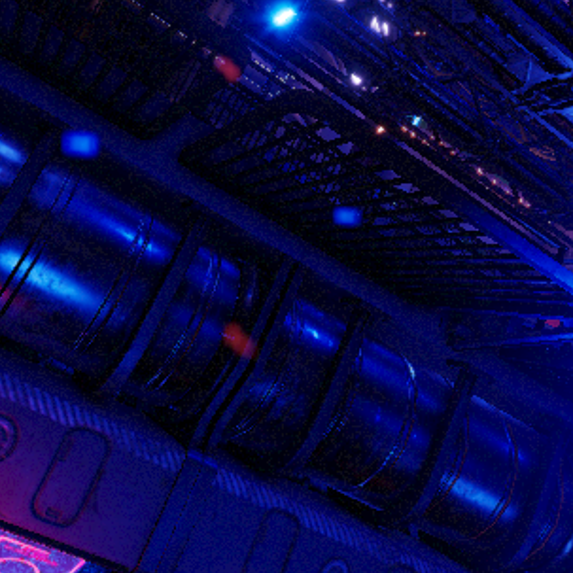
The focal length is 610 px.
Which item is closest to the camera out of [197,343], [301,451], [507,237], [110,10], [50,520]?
[110,10]

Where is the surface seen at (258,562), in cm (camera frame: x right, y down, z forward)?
(-29, 238, 589)

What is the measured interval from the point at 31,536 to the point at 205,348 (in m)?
2.00

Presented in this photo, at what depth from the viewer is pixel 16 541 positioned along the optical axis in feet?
16.9

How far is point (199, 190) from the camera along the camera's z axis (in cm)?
528

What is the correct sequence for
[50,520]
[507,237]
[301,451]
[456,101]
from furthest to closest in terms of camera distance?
[456,101] > [301,451] > [50,520] > [507,237]

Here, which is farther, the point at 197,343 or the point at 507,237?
the point at 197,343

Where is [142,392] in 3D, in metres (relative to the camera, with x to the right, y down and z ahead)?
(-1.40, 0.96, 5.95)

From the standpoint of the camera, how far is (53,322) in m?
5.25

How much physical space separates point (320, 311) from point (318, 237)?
4.03 feet

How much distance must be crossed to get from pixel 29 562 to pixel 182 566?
129cm

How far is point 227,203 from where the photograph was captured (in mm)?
5419

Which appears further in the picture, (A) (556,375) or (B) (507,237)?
(A) (556,375)

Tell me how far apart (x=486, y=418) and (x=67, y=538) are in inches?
190

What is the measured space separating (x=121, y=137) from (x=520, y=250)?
10.5 feet

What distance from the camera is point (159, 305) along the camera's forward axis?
533cm

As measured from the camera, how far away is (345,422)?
648 centimetres

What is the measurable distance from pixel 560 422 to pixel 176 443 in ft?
14.7

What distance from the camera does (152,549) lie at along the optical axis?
538cm

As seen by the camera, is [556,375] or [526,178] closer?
[556,375]

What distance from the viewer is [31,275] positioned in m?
4.99

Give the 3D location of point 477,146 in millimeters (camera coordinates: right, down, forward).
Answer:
(7682, -5870, 24794)

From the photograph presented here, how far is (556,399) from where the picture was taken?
7.41m
